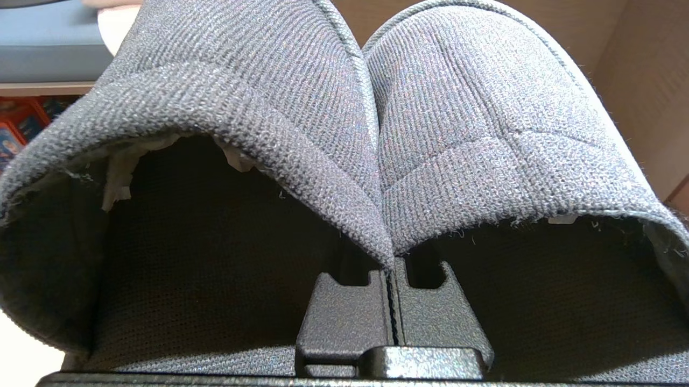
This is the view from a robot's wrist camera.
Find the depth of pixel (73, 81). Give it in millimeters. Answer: 746
